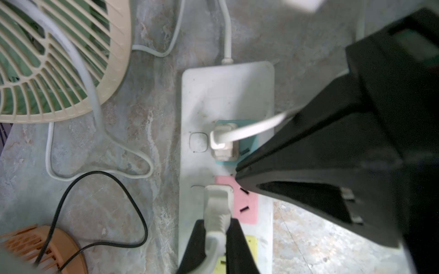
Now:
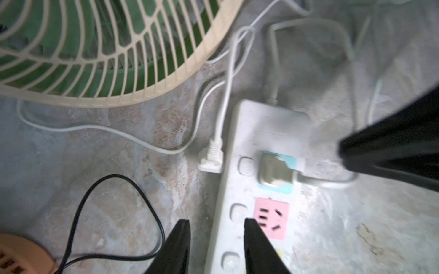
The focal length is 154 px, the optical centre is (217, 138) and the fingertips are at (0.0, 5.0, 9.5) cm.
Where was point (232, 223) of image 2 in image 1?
[193, 206]
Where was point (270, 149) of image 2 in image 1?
[224, 117]
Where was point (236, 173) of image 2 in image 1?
[189, 152]
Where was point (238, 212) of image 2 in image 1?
[198, 194]
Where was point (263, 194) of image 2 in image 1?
[222, 171]
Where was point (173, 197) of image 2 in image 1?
[151, 187]
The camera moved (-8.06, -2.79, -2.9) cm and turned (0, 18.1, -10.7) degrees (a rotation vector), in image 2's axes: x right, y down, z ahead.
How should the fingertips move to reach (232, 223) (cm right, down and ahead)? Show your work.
Match in image 1: (193, 206)
Lens distortion: small
Without the rotation = (193, 206) rotated by (0, -18.1, 10.7) degrees = (124, 203)
Shift in x = 124 - 232 = -108 px
Pixels from centre = 124 - 217 = -93 px
Depth = (focal length * move right - pixels from centre * move ahead) / shift = (154 * (-8.06) - (-93) * (-2.9)) / (-108) = (-1241.24 - 269.7) / (-108) = -1510.94 / (-108) = 14.0 cm
Right of the camera: about 1.4 cm
Down from the camera: about 7.2 cm
Offset = (right, down, depth) - fingertips = (1.4, 7.2, 14.0) - (0.0, 5.0, 9.5) = (1.4, 2.2, 4.5) cm
Between the fingers? no
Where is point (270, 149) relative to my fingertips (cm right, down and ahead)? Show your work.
Match in image 1: (224, 117)
Lens distortion: small
Without the rotation = (224, 117) rotated by (0, -18.1, 10.7) degrees = (179, 113)
Shift in x = 179 - 270 = -91 px
Pixels from centre = 179 - 217 = -38 px
Depth = (focal length * move right - pixels from centre * move ahead) / shift = (154 * (-8.06) - (-38) * (-2.9)) / (-91) = (-1241.24 - 110.2) / (-91) = -1351.44 / (-91) = 14.9 cm
Right of the camera = (x - centre x) * depth / focal length = (270 - 217) * 14.9 / 154 = 5.1 cm
Down from the camera = (y - centre y) * depth / focal length = (149 - 138) * 14.9 / 154 = 1.1 cm
Offset = (right, down, depth) - fingertips = (5.1, 1.1, 14.9) - (0.0, 5.0, 9.5) = (5.1, -3.9, 5.4) cm
Between the fingers? no
